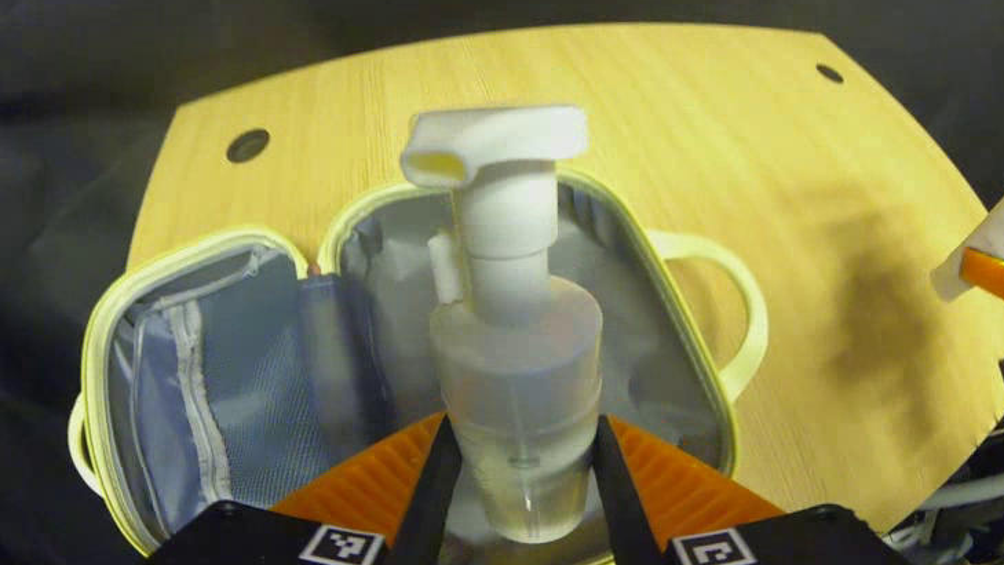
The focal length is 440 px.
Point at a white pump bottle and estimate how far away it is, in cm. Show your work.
Pixel: (513, 316)
Edge pixels: (430, 331), (600, 318)
Span in the image = √((600 − 430)² + (331 − 318)²) = 170 px
True span ≈ 4.2 cm
Distance = focal length × true span ÷ span in the image = 440 × 4.2 ÷ 170 = 10.9 cm
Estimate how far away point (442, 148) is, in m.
0.079
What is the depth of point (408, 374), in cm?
30.1
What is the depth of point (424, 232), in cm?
36.0
